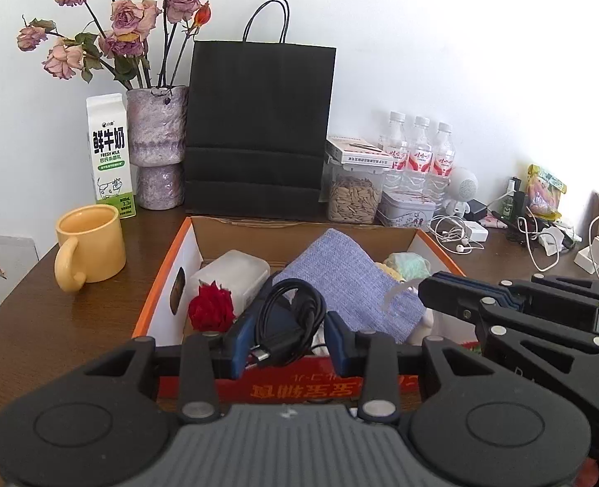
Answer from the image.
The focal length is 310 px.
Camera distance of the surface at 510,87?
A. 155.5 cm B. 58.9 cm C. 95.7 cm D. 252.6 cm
B
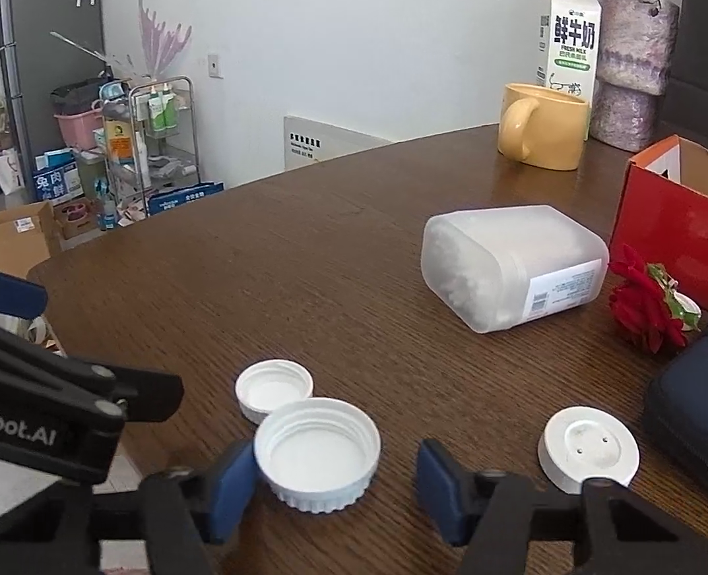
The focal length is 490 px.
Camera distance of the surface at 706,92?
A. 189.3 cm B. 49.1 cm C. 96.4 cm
B
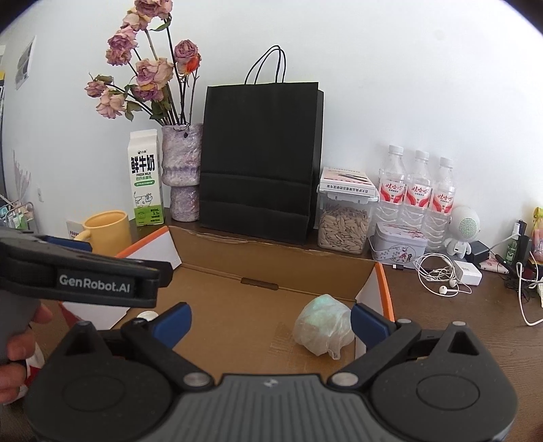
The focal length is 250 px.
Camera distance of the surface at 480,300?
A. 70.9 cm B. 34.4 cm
B
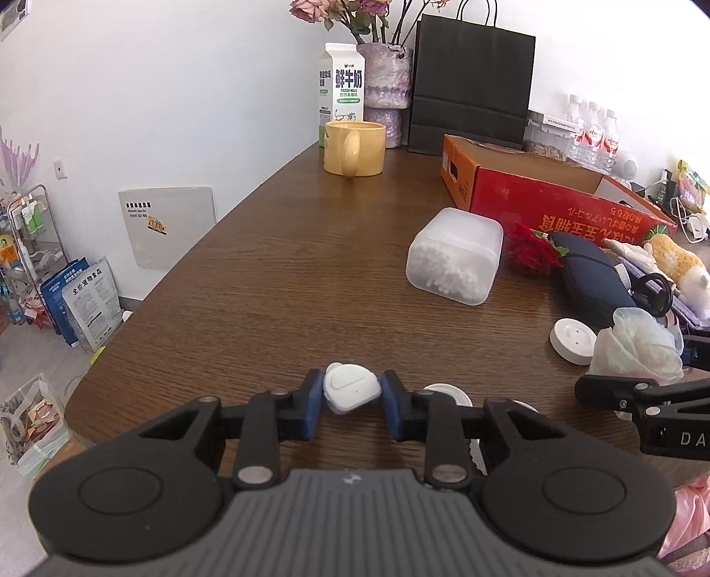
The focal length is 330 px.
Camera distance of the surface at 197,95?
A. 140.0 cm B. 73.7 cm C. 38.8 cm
B
